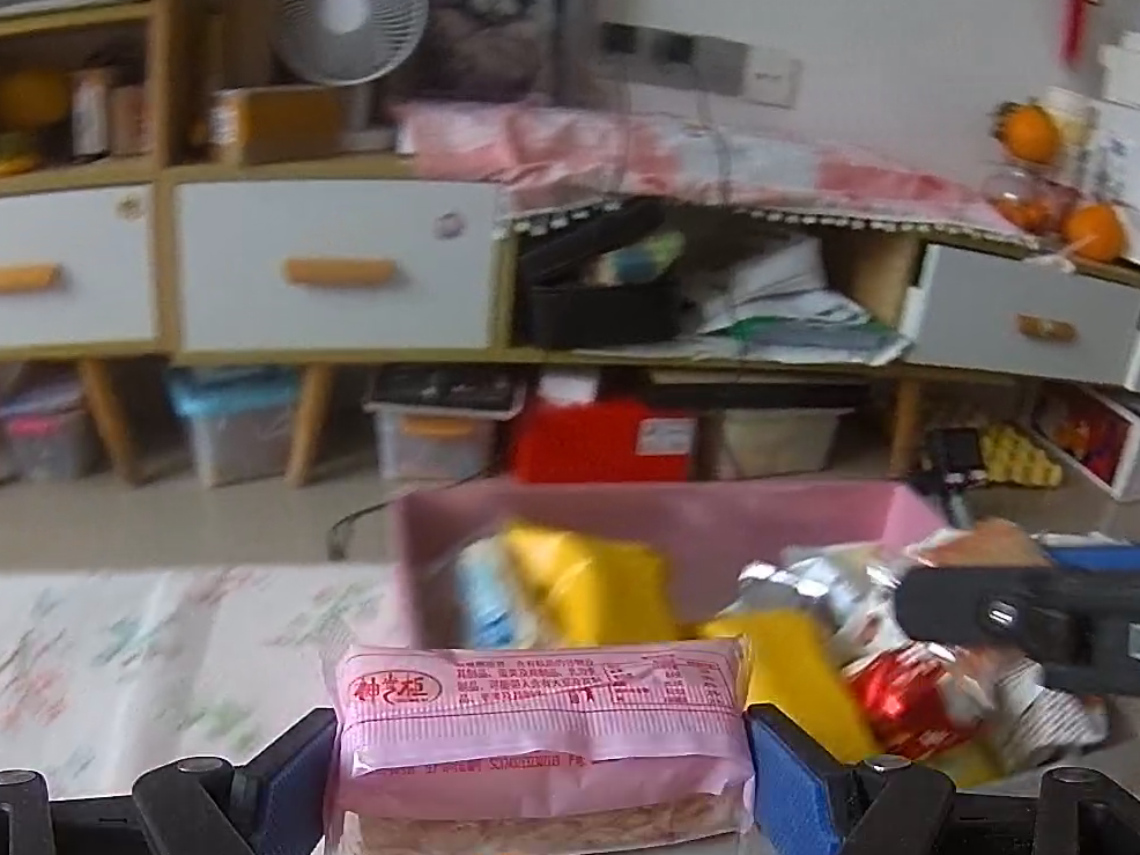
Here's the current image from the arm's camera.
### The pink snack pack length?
I'd guess 0.064 m.

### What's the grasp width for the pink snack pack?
I'd estimate 0.033 m.

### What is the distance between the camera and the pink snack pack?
The pink snack pack sits about 0.127 m away.

